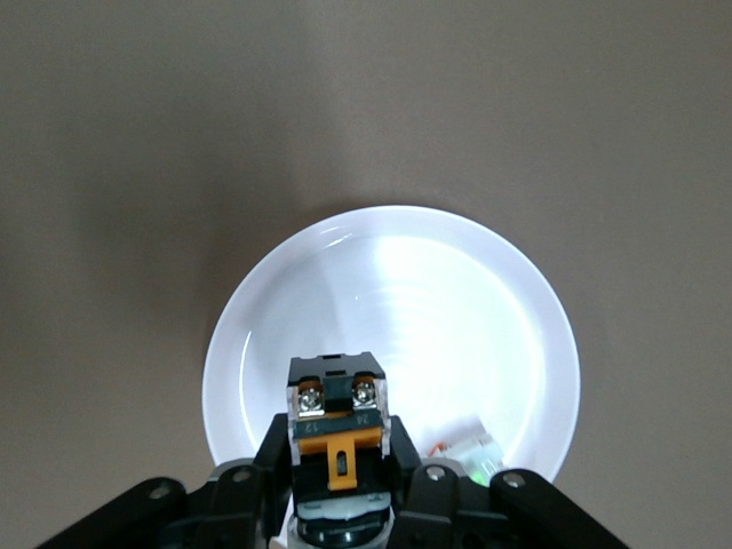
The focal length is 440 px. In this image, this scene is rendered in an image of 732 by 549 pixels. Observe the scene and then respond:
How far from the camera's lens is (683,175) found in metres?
0.232

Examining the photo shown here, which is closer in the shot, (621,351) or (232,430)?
(232,430)

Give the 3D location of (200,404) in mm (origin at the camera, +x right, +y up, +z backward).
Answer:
(-84, -64, -222)

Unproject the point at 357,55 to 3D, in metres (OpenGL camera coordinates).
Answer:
(-0.005, 0.106, -0.212)

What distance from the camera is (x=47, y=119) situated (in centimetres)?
20.3

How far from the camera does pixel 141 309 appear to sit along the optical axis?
215 mm

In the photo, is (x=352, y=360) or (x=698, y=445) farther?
(x=698, y=445)

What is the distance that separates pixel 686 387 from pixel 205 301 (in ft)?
0.867

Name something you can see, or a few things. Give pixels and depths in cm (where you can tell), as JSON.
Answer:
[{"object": "orange switch", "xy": [335, 400], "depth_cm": 12.6}, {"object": "clear-and-green block", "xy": [470, 448]}]

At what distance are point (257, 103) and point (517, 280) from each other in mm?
153

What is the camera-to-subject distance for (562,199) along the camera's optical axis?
228 millimetres

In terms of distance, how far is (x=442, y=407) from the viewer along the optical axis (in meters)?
0.229

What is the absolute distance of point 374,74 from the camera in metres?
0.214

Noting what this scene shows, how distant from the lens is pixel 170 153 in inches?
8.24

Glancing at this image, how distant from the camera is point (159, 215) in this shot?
0.694ft

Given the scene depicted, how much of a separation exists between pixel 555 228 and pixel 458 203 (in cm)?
5.4

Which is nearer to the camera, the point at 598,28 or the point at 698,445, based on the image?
the point at 598,28

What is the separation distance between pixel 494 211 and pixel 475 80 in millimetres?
65
